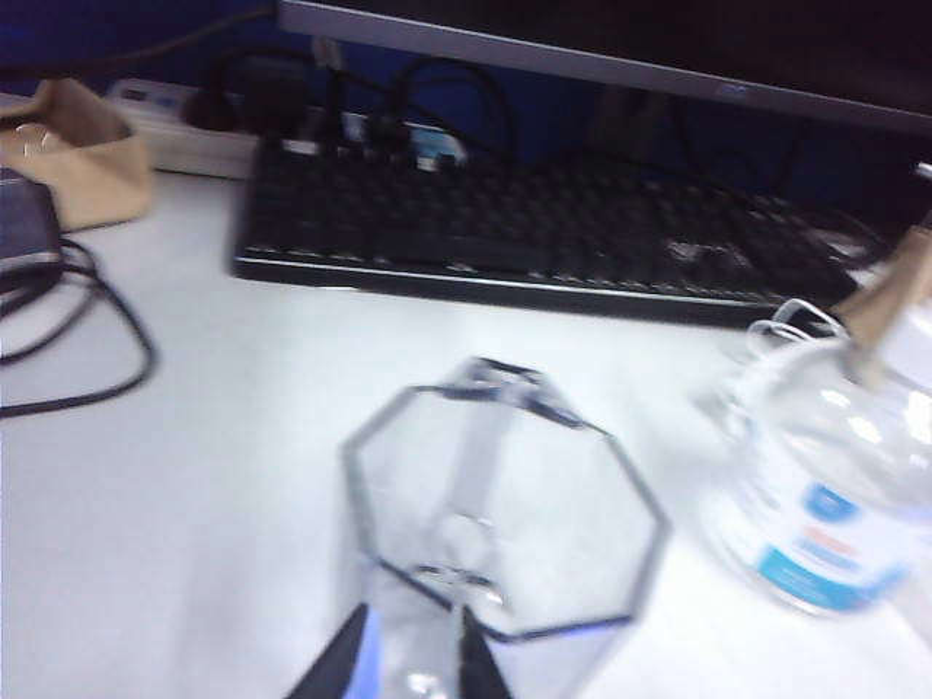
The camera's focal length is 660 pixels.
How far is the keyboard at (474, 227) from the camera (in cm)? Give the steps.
Actual span ≈ 42.8 cm
Edge pixels: (246, 207), (836, 261)
Span in the image = sqrt((836 - 246)^2 + (261 - 207)^2) = 592 px
Depth = focal length * actual span / span in the image = 660 * 42.8 / 592 = 47.7 cm
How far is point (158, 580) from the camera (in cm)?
23.3
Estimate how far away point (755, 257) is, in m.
0.491
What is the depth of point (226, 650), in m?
0.219
